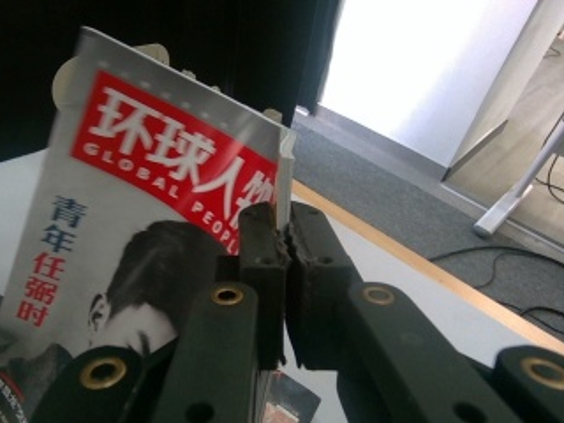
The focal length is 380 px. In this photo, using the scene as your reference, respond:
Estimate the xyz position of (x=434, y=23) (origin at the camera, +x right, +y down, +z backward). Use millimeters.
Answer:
(599, -745, -1575)

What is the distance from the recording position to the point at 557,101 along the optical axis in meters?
2.86

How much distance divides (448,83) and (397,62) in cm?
23.5

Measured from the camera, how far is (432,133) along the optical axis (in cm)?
178.5

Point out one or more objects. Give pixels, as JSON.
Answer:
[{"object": "cover", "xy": [138, 201]}]

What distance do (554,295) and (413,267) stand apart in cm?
126.2

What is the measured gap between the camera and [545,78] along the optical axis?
10.493 feet

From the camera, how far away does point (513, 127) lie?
2422mm

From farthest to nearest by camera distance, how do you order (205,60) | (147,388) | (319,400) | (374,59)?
(374,59) → (205,60) → (319,400) → (147,388)

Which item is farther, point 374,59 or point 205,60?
point 374,59

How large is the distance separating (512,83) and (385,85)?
1.860ft

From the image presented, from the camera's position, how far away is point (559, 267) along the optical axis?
1.56m

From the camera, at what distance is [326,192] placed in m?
1.66

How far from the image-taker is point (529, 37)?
1.58 metres

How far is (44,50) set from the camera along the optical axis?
111.6 cm

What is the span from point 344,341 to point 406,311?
0.043 ft

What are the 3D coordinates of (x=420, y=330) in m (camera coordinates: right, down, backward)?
(0.022, 0.019, -0.063)

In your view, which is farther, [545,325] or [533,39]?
[533,39]
